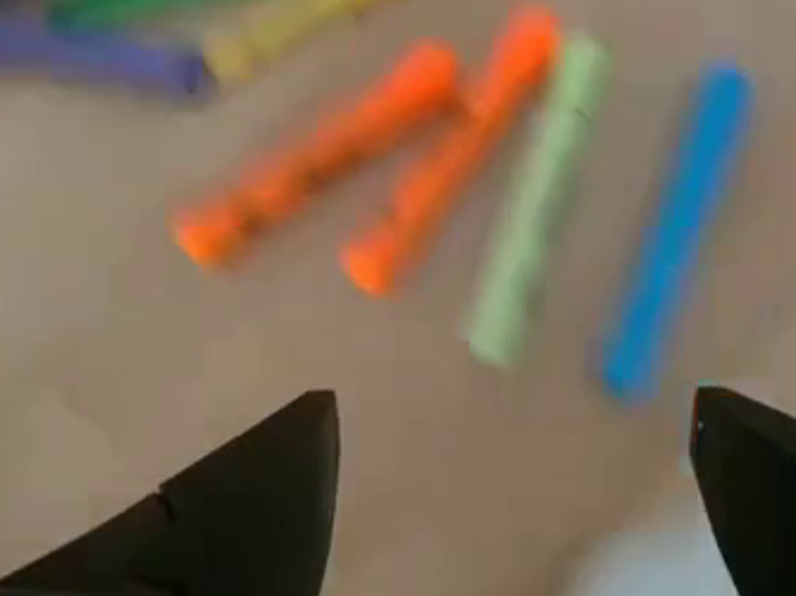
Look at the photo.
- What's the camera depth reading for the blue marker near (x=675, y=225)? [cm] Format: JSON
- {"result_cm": 27.9}
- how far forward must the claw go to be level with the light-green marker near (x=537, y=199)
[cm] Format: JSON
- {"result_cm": 18.3}
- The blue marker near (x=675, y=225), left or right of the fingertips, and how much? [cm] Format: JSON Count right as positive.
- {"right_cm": 7.5}
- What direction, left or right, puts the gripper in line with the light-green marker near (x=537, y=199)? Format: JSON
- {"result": "right"}
